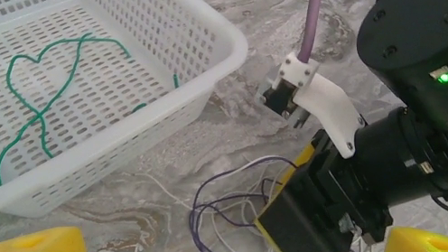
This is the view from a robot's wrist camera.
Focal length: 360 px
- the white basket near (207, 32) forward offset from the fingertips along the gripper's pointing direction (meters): 0.274
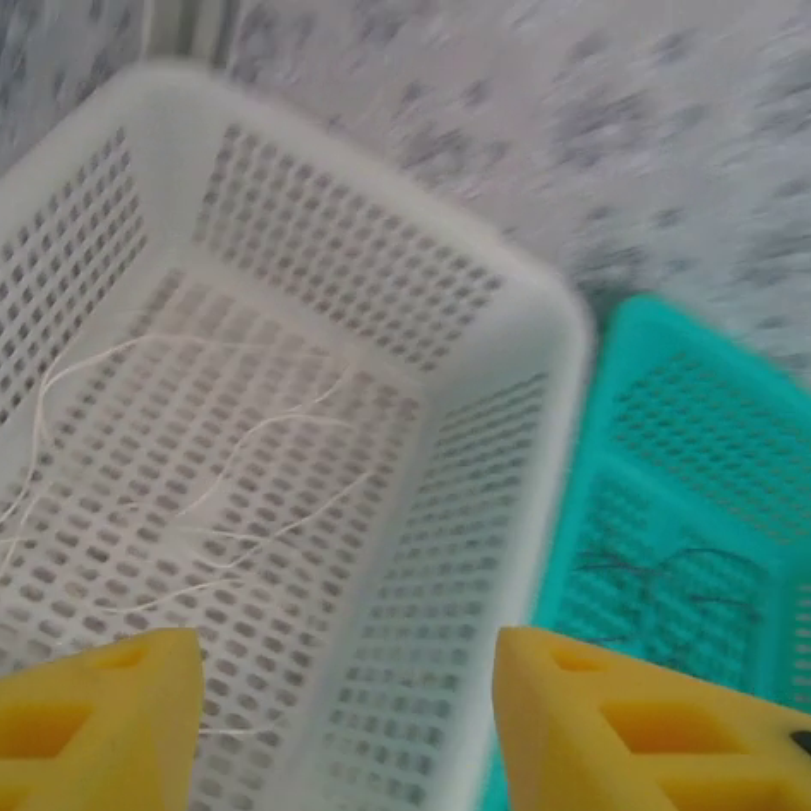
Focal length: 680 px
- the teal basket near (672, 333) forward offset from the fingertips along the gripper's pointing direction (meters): 0.289
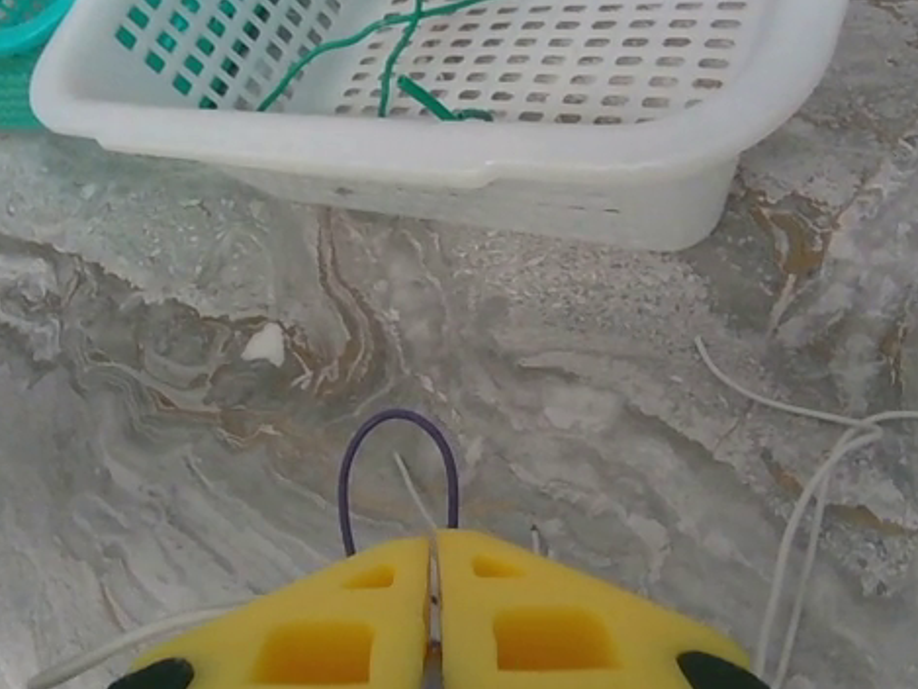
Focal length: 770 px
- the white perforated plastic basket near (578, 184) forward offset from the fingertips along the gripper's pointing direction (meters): 0.083
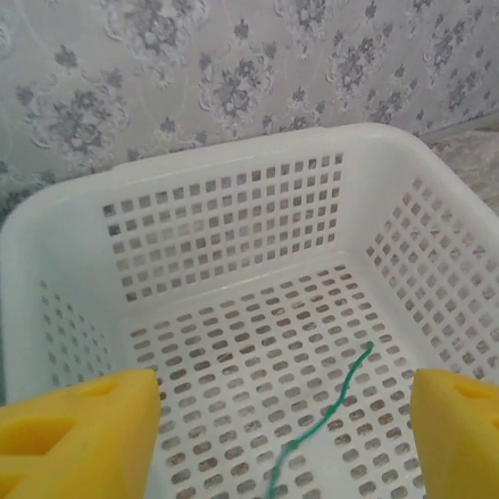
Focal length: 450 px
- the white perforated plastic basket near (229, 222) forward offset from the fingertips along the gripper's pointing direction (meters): 0.205
